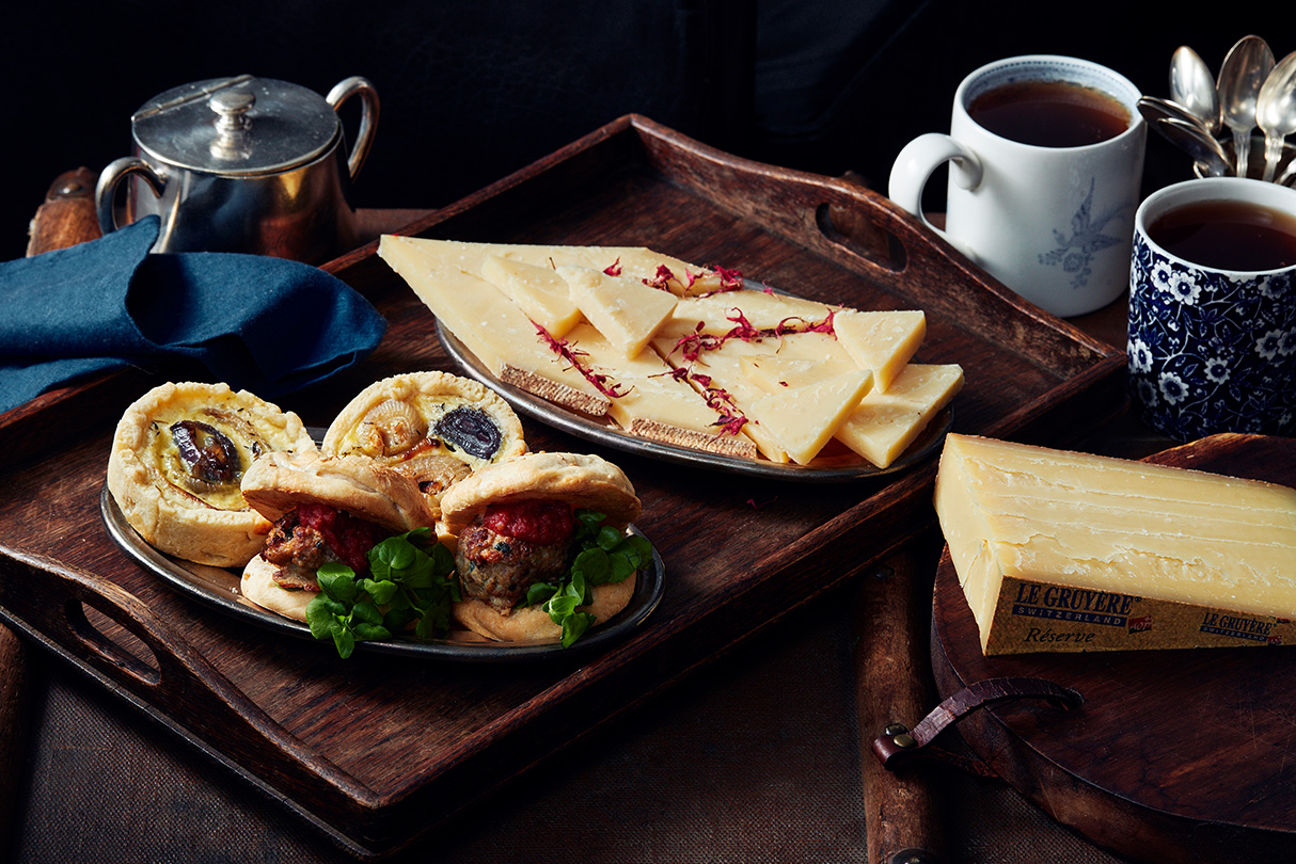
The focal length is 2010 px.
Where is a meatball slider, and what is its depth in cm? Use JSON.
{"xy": [542, 545], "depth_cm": 74.5}
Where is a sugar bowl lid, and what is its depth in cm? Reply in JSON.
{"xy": [237, 125], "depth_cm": 94.5}
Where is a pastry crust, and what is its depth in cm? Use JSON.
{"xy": [177, 486], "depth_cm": 79.1}
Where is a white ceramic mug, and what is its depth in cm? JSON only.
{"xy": [1036, 192], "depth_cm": 91.2}
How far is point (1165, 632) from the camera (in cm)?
73.9
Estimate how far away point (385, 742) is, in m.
0.728
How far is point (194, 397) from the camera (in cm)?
82.7
